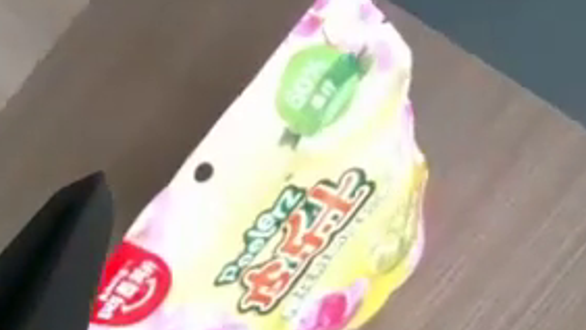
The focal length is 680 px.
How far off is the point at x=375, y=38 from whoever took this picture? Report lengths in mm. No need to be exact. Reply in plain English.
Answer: It's 262 mm away.
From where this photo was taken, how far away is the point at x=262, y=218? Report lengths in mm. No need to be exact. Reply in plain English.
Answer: About 278 mm.
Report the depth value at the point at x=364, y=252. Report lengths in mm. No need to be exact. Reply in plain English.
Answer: 328 mm, roughly.
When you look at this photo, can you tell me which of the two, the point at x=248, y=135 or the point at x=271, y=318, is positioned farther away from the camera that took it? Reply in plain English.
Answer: The point at x=271, y=318 sits farther back.
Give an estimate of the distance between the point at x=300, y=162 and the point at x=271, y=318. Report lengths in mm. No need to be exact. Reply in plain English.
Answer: Estimated: 84 mm.
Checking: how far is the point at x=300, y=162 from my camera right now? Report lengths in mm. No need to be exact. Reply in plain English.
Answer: It's 274 mm away.
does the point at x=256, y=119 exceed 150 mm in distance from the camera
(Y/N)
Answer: Y.
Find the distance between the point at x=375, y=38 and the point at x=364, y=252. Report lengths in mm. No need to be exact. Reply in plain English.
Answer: Estimated: 112 mm.
